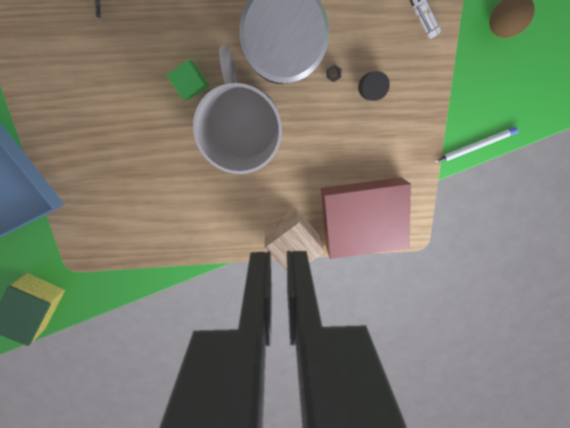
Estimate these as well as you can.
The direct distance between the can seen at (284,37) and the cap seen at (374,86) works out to 14.3 cm.
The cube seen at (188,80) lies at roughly 33.8 cm from the camera.
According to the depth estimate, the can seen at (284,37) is 25.6 cm from the camera.
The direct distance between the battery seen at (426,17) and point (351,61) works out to 8.7 cm.
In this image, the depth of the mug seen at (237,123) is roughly 38.1 cm.
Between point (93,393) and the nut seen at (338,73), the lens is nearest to the nut seen at (338,73).
